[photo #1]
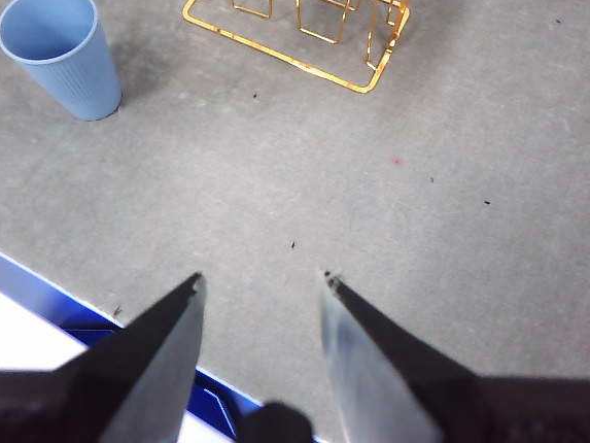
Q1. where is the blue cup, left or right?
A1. left

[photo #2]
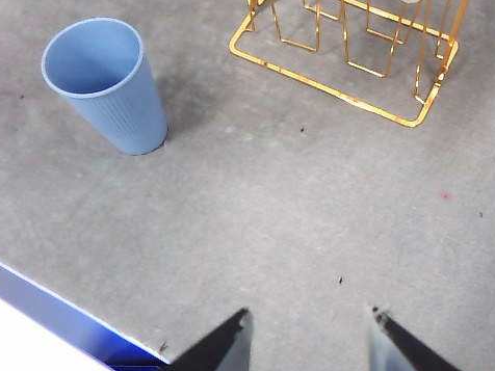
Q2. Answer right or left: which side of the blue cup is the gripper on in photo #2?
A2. right

